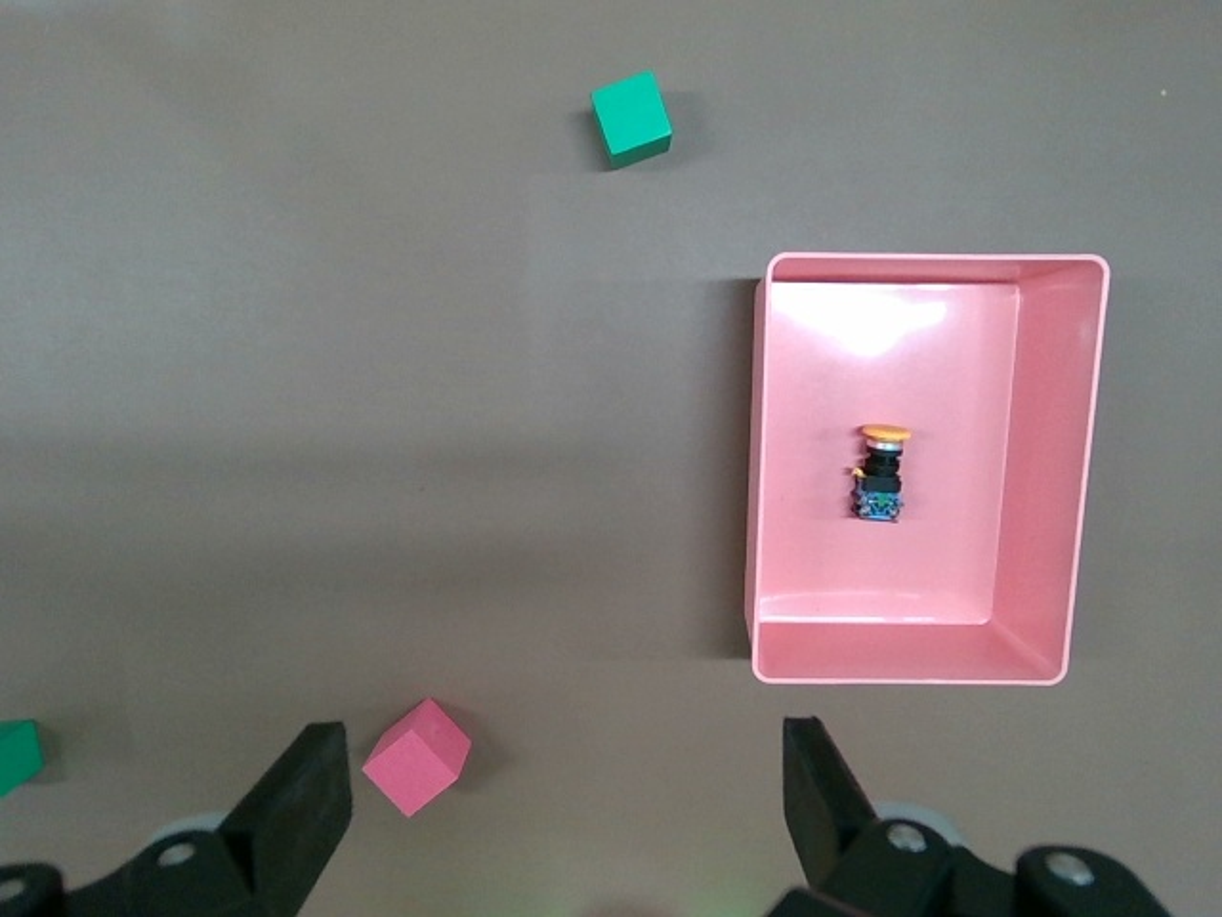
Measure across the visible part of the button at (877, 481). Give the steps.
Physical span ≈ 8.1 cm
Opposite edges: (873, 521), (884, 424)
Span in the image = √((884 - 873)² + (521 - 424)²) = 98 px
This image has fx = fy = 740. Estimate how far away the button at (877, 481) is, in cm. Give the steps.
Depth = focal length × physical span / span in the image = 740 × 8.1 / 98 = 61.2 cm
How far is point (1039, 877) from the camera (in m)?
0.094
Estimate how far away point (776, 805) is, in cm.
68.9
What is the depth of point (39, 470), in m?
0.656
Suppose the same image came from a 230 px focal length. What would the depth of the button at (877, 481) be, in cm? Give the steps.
Depth = focal length × physical span / span in the image = 230 × 8.1 / 98 = 19.0 cm
